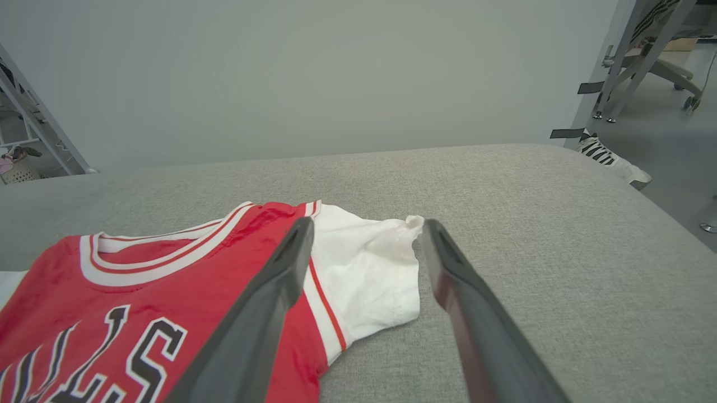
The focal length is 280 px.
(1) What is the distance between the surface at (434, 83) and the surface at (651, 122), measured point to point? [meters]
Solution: ~1.451 meters
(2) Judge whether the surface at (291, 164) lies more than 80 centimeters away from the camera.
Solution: No
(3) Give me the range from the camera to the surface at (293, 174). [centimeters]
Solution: ~36.3 centimeters
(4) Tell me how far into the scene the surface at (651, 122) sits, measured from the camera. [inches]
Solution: ~48.8 inches
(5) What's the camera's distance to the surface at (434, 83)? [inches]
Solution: ~20.2 inches
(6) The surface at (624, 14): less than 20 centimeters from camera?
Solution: No
